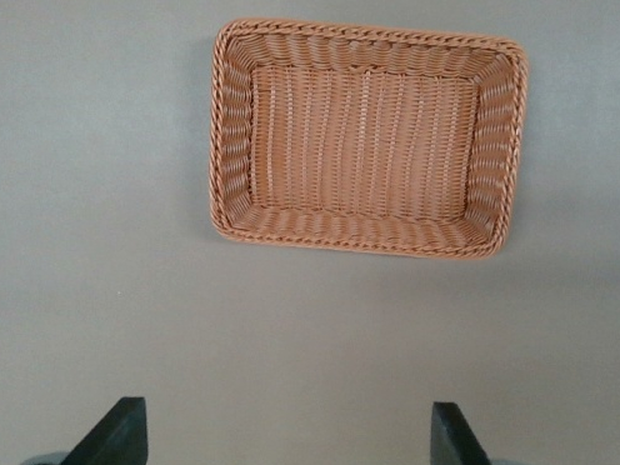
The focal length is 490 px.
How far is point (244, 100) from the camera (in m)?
0.58
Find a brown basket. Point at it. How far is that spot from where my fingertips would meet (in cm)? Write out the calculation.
Where the fingertips would meet: at (289, 428), depth ≈ 16.4 cm
Brown basket: at (361, 139), depth ≈ 59.6 cm
Forward = object depth - fingertip depth = 59.6 - 16.4 = 43.2 cm
Right of the fingertips ≈ 6.2 cm
Down from the fingertips ≈ -19.3 cm
Total distance = √(forward² + right² + down²) = √(43.2² + 6.2² + (-19.3)²) = 47.7 cm
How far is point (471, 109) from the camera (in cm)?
58.5
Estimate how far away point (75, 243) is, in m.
0.63
